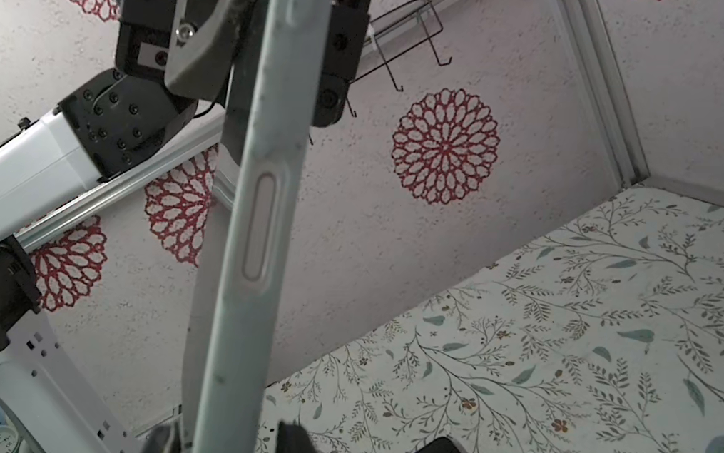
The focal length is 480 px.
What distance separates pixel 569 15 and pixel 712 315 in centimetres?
41.7

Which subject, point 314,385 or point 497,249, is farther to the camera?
point 497,249

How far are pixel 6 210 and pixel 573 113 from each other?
32.05 inches

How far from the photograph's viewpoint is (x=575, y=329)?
2.115 ft

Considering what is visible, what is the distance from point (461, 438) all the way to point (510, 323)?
0.551ft

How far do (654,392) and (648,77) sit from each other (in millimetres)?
421

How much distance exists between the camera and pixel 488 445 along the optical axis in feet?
1.84

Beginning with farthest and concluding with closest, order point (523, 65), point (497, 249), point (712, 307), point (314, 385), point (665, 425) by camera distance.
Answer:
point (497, 249)
point (523, 65)
point (314, 385)
point (712, 307)
point (665, 425)

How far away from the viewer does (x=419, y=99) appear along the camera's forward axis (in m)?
0.77

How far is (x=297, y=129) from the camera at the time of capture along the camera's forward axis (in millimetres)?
78

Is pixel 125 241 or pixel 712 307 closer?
pixel 712 307

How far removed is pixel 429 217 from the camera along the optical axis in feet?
2.73

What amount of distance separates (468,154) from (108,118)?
64.7 centimetres

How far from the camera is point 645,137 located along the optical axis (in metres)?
0.84

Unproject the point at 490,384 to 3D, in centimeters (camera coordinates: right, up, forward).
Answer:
(13.4, -16.4, 62.1)

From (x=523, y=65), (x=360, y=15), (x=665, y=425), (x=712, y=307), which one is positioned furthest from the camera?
(x=523, y=65)

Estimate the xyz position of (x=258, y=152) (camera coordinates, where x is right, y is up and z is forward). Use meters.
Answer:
(-0.017, 0.011, 0.075)

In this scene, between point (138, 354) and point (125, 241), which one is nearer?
point (125, 241)

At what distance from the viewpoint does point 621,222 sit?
2.541 feet

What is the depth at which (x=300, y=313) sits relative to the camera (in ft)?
2.68

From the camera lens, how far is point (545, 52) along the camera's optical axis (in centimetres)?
80.8

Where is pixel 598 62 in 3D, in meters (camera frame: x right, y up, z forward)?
(0.333, 0.232, 0.807)

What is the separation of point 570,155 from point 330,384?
1.674 feet
